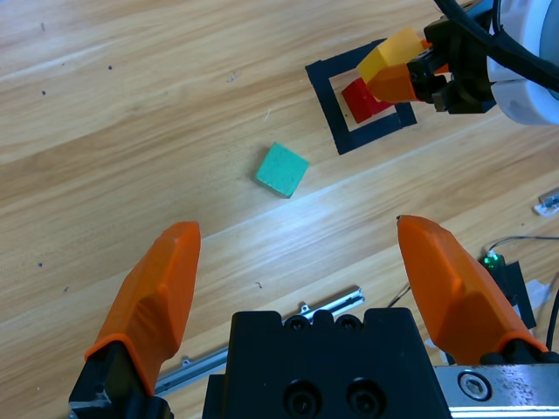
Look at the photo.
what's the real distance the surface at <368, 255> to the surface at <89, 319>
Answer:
301 mm
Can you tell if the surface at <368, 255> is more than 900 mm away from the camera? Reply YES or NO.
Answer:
NO
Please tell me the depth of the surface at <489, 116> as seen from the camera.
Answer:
409 mm
